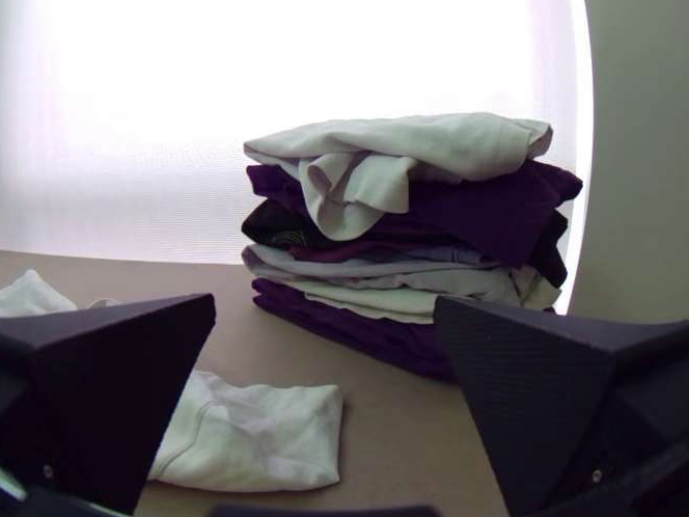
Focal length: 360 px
nearer of the point at (404, 110) and the t-shirt at pixel (265, 432) ... The t-shirt at pixel (265, 432)
distance camera to the point at (570, 144) ... 62.9 centimetres
farther one between the point at (267, 343) and the point at (374, 471) ... The point at (267, 343)
depth of the point at (504, 238) ... 23.5 centimetres
measured depth of the point at (579, 243) ... 67.2 centimetres
the point at (322, 473) z distance from camera ... 19.5 centimetres
the point at (570, 144)–the t-shirt at pixel (265, 432) distance ... 76.4 centimetres
